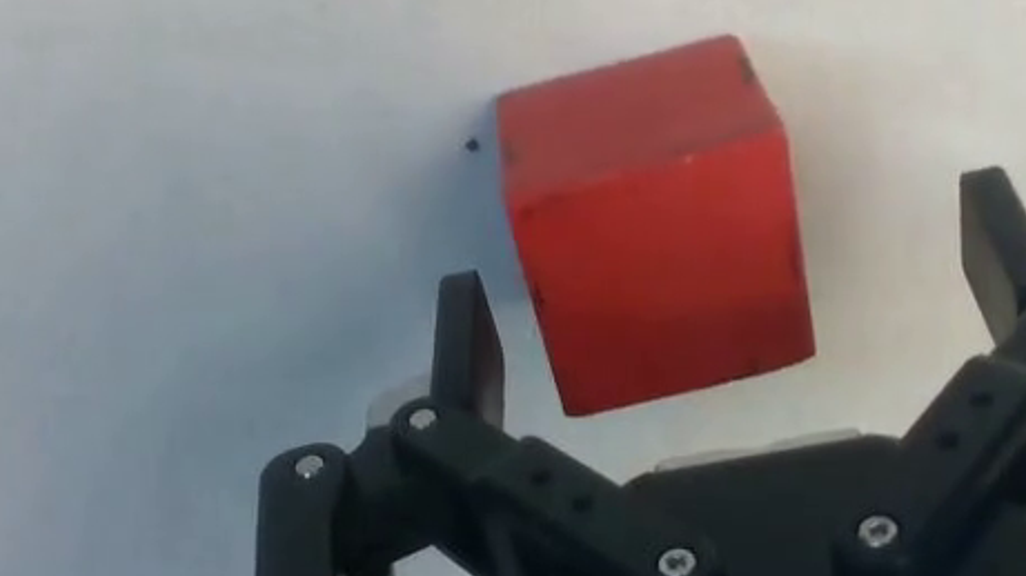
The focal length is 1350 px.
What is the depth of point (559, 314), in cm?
24.5
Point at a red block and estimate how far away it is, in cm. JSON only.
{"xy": [650, 205], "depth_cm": 23.3}
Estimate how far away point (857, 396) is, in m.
0.32
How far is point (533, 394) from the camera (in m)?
0.32
